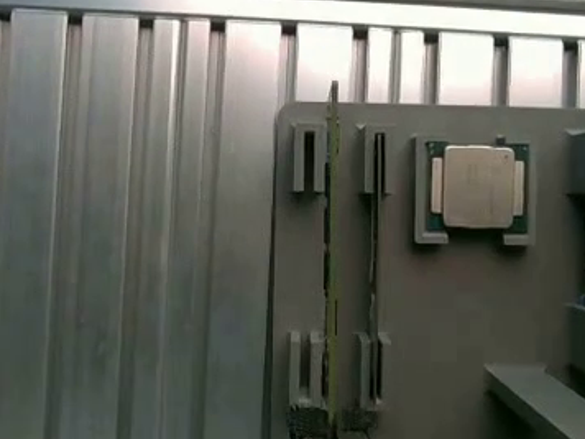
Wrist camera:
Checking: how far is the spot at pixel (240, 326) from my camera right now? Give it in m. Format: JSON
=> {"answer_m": 0.357}
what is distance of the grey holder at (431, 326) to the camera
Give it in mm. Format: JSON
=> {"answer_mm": 352}
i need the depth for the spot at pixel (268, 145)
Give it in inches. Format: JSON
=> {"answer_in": 14.0}
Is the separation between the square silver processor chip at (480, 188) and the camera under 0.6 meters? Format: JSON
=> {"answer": true}
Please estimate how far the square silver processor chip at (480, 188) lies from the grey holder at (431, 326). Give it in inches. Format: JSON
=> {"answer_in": 3.1}
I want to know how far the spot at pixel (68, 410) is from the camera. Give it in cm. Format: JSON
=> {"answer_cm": 35.7}
